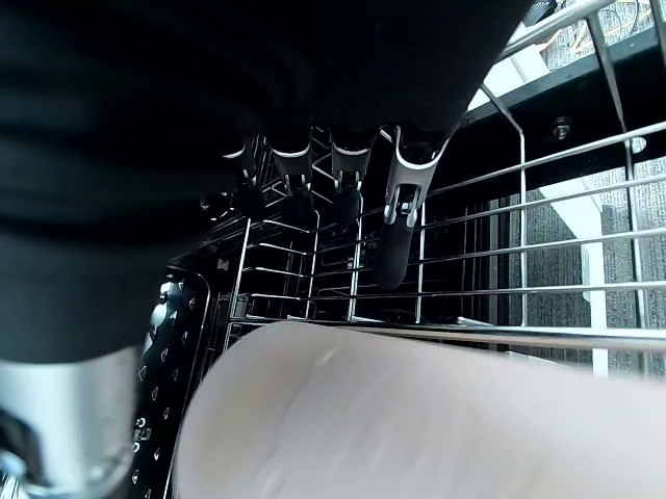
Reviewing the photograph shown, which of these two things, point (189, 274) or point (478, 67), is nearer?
point (478, 67)

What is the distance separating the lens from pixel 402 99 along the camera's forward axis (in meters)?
0.07

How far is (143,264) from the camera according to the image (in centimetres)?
7.1

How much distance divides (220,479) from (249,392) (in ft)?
0.06

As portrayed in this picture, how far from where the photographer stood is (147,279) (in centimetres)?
7.6

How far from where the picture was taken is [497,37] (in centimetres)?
6.3

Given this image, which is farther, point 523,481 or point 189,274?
point 189,274

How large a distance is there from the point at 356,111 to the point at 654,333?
0.363ft

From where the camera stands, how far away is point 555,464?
0.225 feet

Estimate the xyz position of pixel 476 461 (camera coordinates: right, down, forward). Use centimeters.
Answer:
(3.5, 4.3, 7.4)

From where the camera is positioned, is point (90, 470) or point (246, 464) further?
point (90, 470)

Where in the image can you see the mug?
(415, 417)

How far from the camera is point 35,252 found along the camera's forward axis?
0.206ft

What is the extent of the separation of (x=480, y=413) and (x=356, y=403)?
29 mm

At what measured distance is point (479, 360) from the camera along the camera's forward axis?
2.85 inches

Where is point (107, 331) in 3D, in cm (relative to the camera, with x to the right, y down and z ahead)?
(-4.8, 1.4, 7.6)

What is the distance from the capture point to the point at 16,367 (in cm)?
7.5

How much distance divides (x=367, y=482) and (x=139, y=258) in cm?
7.2
